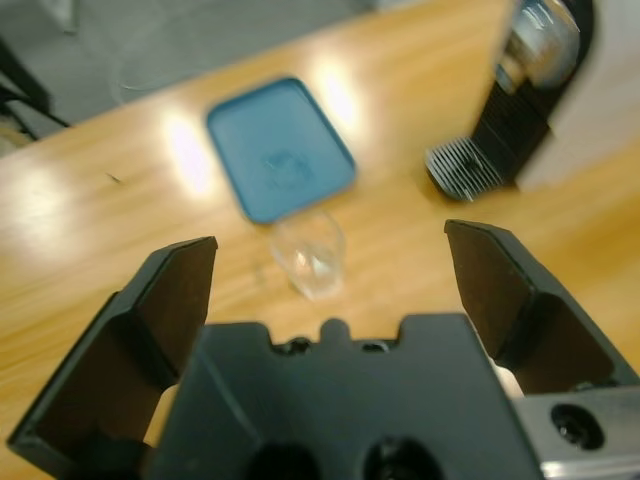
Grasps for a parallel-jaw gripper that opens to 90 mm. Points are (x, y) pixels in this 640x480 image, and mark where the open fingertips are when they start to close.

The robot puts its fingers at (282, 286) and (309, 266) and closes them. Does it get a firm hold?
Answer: Yes

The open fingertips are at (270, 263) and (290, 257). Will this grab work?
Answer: Yes

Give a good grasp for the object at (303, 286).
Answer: [[268, 284], [317, 266]]

